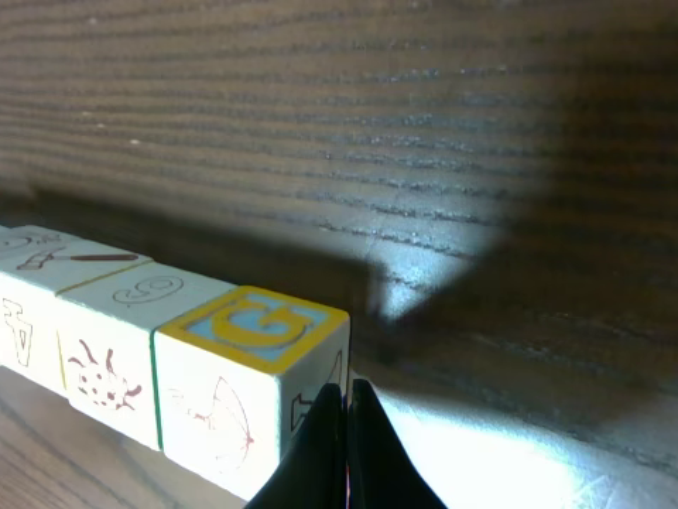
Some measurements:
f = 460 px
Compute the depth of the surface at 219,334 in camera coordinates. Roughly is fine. Approximately 3 inches
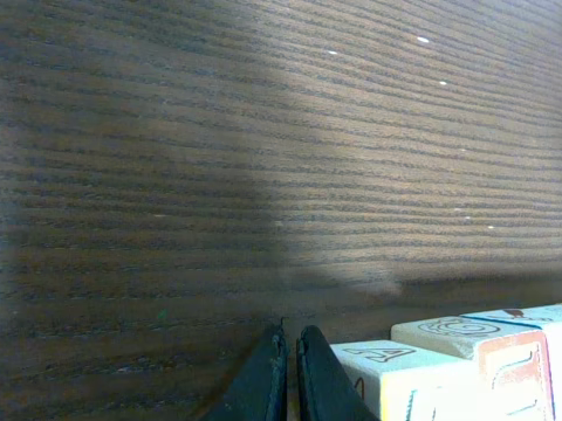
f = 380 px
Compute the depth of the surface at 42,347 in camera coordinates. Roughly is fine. Approximately 3 inches
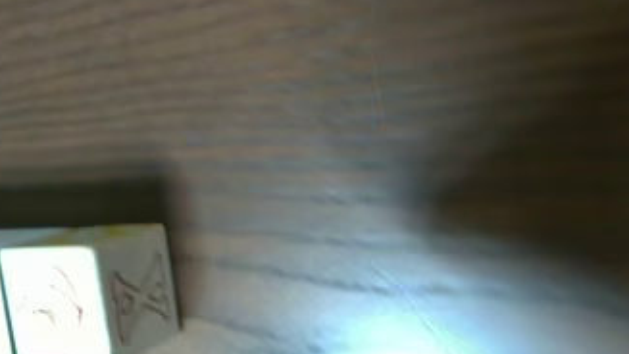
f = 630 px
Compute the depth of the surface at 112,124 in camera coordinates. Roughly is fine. Approximately 6 inches
